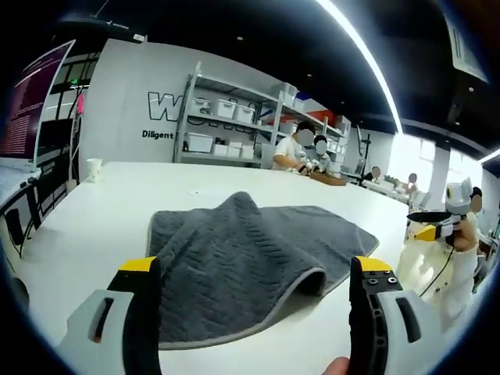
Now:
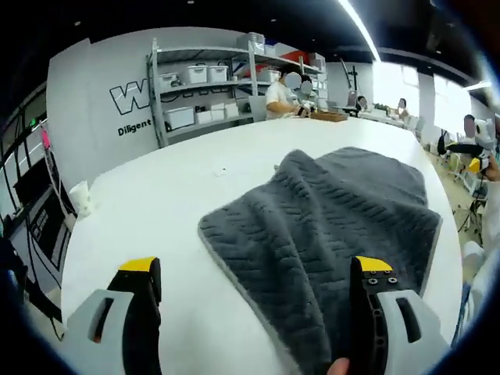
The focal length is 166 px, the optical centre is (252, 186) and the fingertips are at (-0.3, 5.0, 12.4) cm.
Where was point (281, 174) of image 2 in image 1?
[223, 205]
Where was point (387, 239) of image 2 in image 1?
[264, 270]
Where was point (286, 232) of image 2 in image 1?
[196, 240]
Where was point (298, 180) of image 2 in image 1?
[228, 211]
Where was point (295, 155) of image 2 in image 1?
[238, 195]
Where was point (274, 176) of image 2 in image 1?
[220, 205]
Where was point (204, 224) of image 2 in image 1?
[156, 216]
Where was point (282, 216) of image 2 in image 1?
[202, 230]
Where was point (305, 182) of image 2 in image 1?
[234, 214]
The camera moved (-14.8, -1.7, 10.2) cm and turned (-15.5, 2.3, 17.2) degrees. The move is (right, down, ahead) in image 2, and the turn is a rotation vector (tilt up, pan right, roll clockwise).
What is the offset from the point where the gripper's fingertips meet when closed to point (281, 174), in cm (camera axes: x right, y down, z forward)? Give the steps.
In image 1: (223, 205)
Lens distortion: small
With the camera's turn undone = (223, 205) rotated by (15.5, -2.3, -17.2) degrees = (216, 169)
Disparity in x = 216 - 281 = -65 px
Pixels from centre = 216 - 252 = -36 px
Depth = (focal length * move right - pixels from centre * move ahead) / disparity = (166 * (-14.8) - (-36) * 10.2) / (-65) = (-2456.8 - (-367.2)) / (-65) = -2089.6 / (-65) = 32.1 cm
Right of the camera = (x - centre x) * depth / focal length = (281 - 252) * 32.1 / 166 = 5.6 cm
Down from the camera = (y - centre y) * depth / focal length = (174 - 186) * 32.1 / 166 = -2.3 cm
From the fingertips = (right, down, depth) - fingertips = (5.6, -2.3, 32.1) - (-0.3, 5.0, 12.4) = (5.9, -7.3, 19.7) cm
Between the fingers? no
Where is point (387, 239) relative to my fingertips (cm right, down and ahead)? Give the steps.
In image 1: (264, 270)
Lens distortion: too large to triangulate
Depth ~ 16.5 cm
Right of the camera ~ 18.8 cm
Down from the camera ~ 7.3 cm
From the fingertips = (right, down, depth) - fingertips = (18.8, 7.3, 16.5) - (-0.3, 5.0, 12.4) = (19.1, 2.3, 4.1) cm
Between the fingers? no
